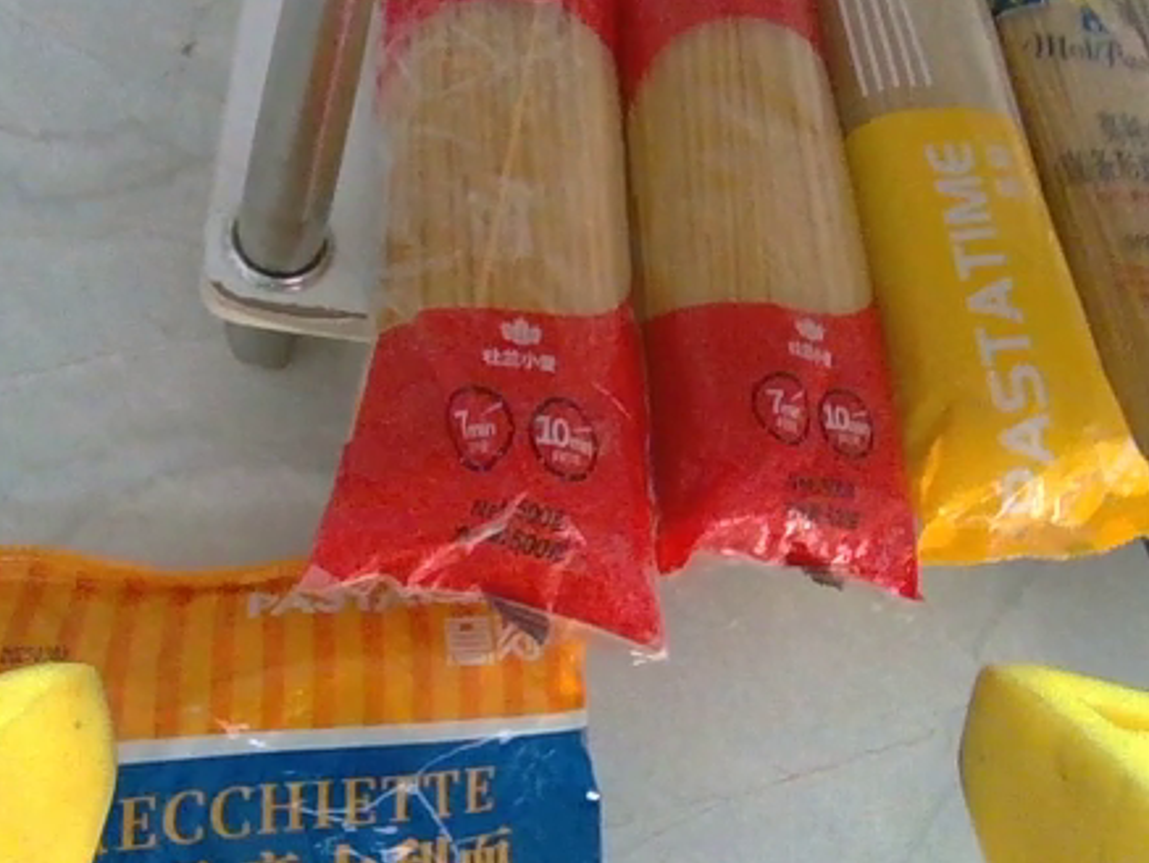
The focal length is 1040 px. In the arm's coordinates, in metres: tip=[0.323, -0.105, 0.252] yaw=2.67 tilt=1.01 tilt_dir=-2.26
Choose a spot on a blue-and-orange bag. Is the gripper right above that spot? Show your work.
Blue-and-orange bag: pixel (337, 856)
Spot straight below the gripper: (276, 843)
Error right in the picture ≈ 0.016 m
Error up in the picture ≈ -0.003 m
Picture right, in the arm's axes = (cos(yaw), sin(yaw)) = (cos(2.67), sin(2.67)) = (-0.891, 0.454)
Picture up, in the arm's axes = (-sin(yaw), cos(yaw)) = (-0.454, -0.891)
Move = error right * picture right + error up * picture up = 0.016 * (-0.891, 0.454) + (-0.003) * (-0.454, -0.891) = (-0.013, 0.010) m
Target = tip + move = (0.323, -0.105) + (-0.013, 0.010) = (0.310, -0.095) m
Distance to move = sqrt((-0.013)^2 + 0.010^2) = 0.016 m
Lined up (within 0.02 m)? 0.016 < 0.02, so yes
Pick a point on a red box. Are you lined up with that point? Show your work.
Red box: pixel (495, 224)
Spot straight below the gripper: (276, 843)
Error right in the picture ≈ 0.034 m
Error up in the picture ≈ 0.145 m
Picture right, in the arm's axes = (cos(yaw), sin(yaw)) = (cos(2.67), sin(2.67)) = (-0.891, 0.454)
Picture up, in the arm's axes = (-sin(yaw), cos(yaw)) = (-0.454, -0.891)
Move = error right * picture right + error up * picture up = 0.034 * (-0.891, 0.454) + 0.145 * (-0.454, -0.891) = (-0.096, -0.114) m
Target = tip + move = (0.323, -0.105) + (-0.096, -0.114) = (0.227, -0.219) m
Distance to move = sqrt((-0.096)^2 + (-0.114)^2) = 0.149 m
Lined up (within 0.02 m)? 0.149 >= 0.02, so no
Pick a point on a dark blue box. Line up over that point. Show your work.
Dark blue box: pixel (1137, 224)
Spot straight below the gripper: (276, 843)
Error right in the picture ≈ 0.280 m
Error up in the picture ≈ 0.203 m
Picture right, in the arm's axes = (cos(yaw), sin(yaw)) = (cos(2.67), sin(2.67)) = (-0.891, 0.454)
Picture up, in the arm's axes = (-sin(yaw), cos(yaw)) = (-0.454, -0.891)
Move = error right * picture right + error up * picture up = 0.280 * (-0.891, 0.454) + 0.203 * (-0.454, -0.891) = (-0.342, -0.054) m
Target = tip + move = (0.323, -0.105) + (-0.342, -0.054) = (-0.019, -0.159) m
Distance to move = sqrt((-0.342)^2 + (-0.054)^2) = 0.346 m
Lined up before moving (within 0.02 m)? 0.346 >= 0.02, so no
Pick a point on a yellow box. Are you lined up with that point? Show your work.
Yellow box: pixel (939, 224)
Spot straight below the gripper: (276, 843)
Error right in the picture ≈ 0.185 m
Error up in the picture ≈ 0.181 m
Picture right, in the arm's axes = (cos(yaw), sin(yaw)) = (cos(2.67), sin(2.67)) = (-0.891, 0.454)
Picture up, in the arm's axes = (-sin(yaw), cos(yaw)) = (-0.454, -0.891)
Move = error right * picture right + error up * picture up = 0.185 * (-0.891, 0.454) + 0.181 * (-0.454, -0.891) = (-0.247, -0.077) m
Target = tip + move = (0.323, -0.105) + (-0.247, -0.077) = (0.076, -0.182) m
Distance to move = sqrt((-0.247)^2 + (-0.077)^2) = 0.259 m
Lined up (within 0.02 m)? 0.259 >= 0.02, so no
